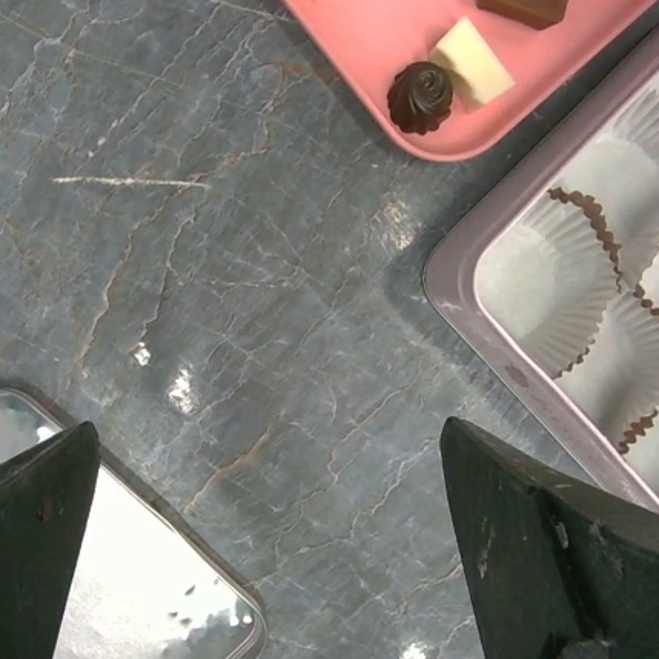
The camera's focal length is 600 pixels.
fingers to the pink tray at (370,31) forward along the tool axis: 20 cm
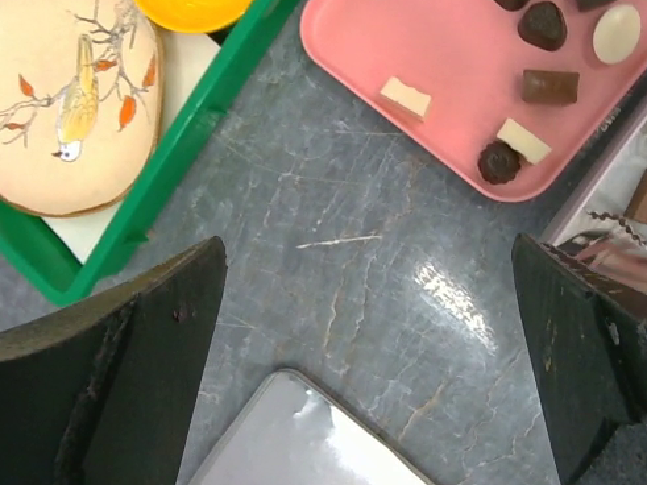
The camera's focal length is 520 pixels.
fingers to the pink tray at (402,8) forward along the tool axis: 26 cm
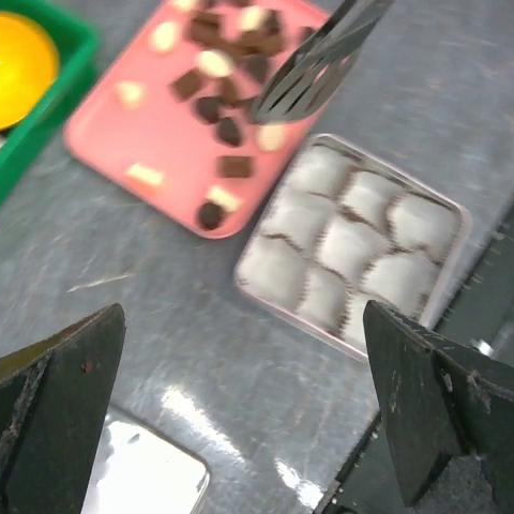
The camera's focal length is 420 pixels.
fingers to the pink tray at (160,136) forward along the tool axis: 32 cm
